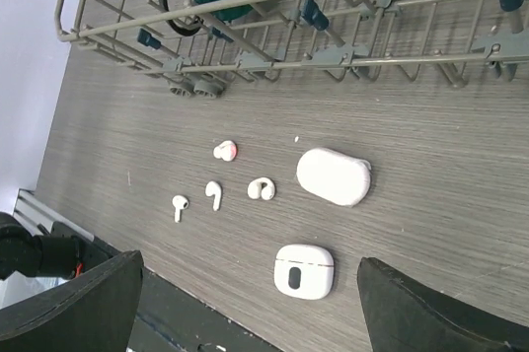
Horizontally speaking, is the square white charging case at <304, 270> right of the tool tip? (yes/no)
Yes.
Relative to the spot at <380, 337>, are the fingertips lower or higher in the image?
The fingertips are higher in the image.
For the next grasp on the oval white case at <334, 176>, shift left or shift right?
I'd say right.
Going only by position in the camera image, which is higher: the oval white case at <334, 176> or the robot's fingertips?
In the camera image, the oval white case at <334, 176> appears higher than the robot's fingertips.
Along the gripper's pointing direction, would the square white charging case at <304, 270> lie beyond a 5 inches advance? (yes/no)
No.
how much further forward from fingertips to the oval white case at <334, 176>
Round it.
About 6 inches along the axis.
